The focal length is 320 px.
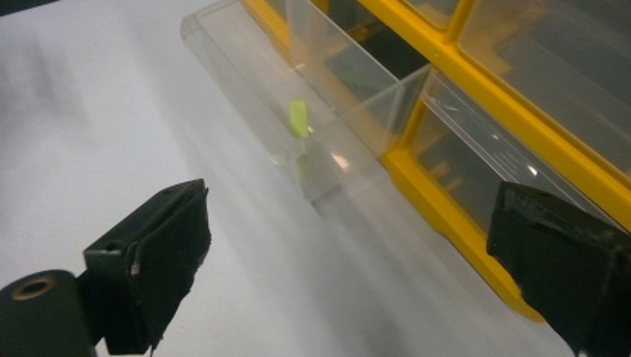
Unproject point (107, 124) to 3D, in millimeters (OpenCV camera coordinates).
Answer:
(-182, -47, 283)

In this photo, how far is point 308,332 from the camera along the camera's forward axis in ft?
0.674

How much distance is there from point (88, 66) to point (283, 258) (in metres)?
0.275

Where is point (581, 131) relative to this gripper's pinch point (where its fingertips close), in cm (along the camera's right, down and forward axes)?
(9.6, -2.5, 1.4)

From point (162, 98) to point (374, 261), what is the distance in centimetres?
23.5

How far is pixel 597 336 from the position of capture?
6.0 centimetres

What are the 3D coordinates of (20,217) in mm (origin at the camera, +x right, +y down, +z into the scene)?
(-221, 30, 241)

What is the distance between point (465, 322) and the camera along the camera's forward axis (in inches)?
8.20

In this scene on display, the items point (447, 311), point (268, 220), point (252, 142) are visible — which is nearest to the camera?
point (447, 311)

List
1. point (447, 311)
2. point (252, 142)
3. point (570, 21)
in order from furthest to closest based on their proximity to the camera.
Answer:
point (252, 142) > point (447, 311) > point (570, 21)

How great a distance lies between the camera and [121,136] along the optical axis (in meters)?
0.277

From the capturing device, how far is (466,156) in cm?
18.8

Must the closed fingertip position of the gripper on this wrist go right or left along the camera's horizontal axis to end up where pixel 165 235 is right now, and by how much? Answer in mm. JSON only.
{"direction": "left", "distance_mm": 41}

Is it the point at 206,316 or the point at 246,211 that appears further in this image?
the point at 246,211

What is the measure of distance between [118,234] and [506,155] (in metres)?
0.158

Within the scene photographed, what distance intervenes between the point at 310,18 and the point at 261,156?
11.2cm

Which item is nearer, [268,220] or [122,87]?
[268,220]

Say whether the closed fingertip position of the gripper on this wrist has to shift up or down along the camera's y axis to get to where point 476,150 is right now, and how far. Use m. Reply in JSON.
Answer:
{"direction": "up", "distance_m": 0.020}

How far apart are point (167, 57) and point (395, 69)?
9.51 inches

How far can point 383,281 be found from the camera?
221 mm

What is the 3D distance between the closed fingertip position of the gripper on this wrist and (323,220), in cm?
13.2

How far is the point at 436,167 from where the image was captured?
218mm

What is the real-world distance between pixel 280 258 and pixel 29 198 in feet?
0.663

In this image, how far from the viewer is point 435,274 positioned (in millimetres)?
223

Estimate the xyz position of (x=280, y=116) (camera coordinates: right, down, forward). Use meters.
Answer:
(-0.030, -0.053, 0.282)

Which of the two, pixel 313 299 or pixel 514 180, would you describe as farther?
pixel 313 299

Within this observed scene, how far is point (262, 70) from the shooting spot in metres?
0.289
